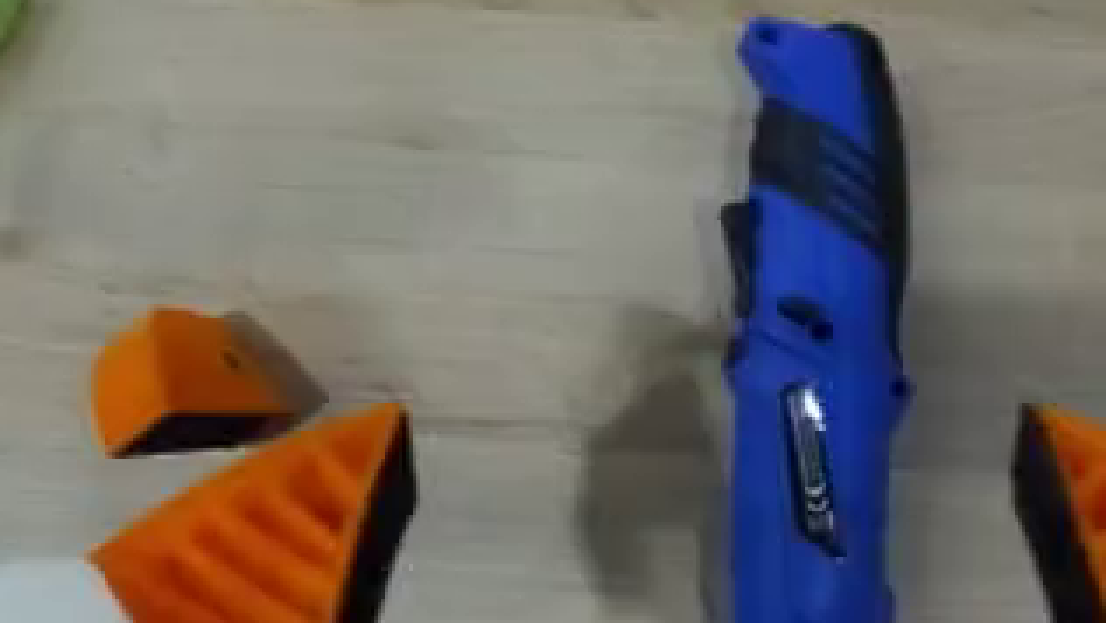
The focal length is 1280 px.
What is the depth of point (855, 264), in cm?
37.2
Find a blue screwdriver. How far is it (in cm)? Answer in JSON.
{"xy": [820, 218], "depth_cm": 37.2}
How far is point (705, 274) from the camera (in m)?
0.41
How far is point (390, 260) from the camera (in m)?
0.41
